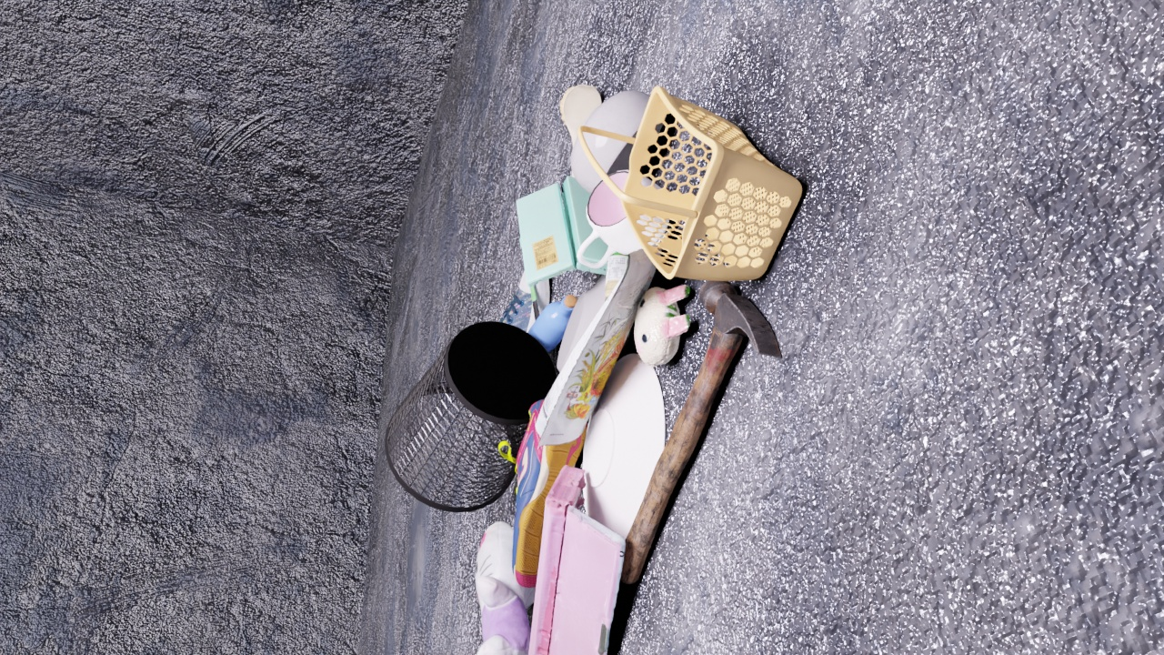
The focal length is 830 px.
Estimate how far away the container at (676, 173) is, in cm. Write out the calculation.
Opposite edges: (653, 88), (766, 271)
Physical span across the line of sight ≈ 19.5 cm
Apparent span = √((766 - 653)² + (271 - 88)²) = 215 px
Distance from the camera = focal length × physical span / apparent span = 830 × 19.5 / 215 = 75.3 cm
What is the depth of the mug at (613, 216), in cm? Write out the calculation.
Opposite edges: (602, 180), (602, 273)
Physical span across the line of sight ≈ 10.5 cm
Apparent span = 273 - 180 = 93 px
Distance from the camera = focal length × physical span / apparent span = 830 × 10.5 / 93 = 93.7 cm
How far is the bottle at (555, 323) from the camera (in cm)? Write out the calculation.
Opposite edges: (574, 295), (539, 342)
Physical span across the line of sight ≈ 8.6 cm
Apparent span = √((574 - 539)² + (342 - 295)²) = 59 px
Distance from the camera = focal length × physical span / apparent span = 830 × 8.6 / 59 = 121.0 cm
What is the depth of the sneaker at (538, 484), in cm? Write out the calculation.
Opposite edges: (543, 400), (529, 588)
Physical span across the line of sight ≈ 24.7 cm
Apparent span = √((543 - 529)² + (588 - 400)²) = 189 px
Distance from the camera = focal length × physical span / apparent span = 830 × 24.7 / 189 = 108.5 cm
